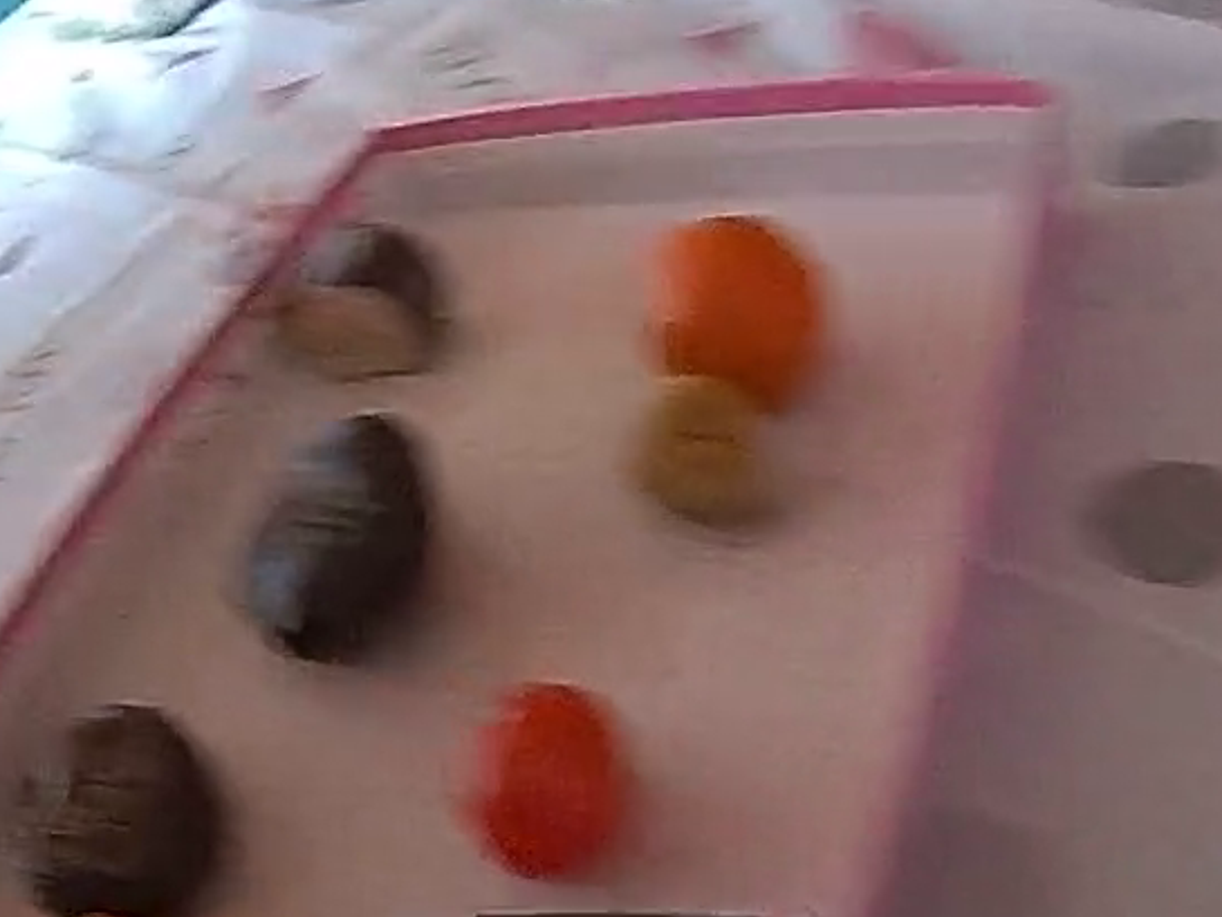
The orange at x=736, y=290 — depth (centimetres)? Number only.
25.6
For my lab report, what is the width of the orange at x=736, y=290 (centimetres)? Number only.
3.2
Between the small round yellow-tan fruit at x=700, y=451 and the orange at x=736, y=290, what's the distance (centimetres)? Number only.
3.4
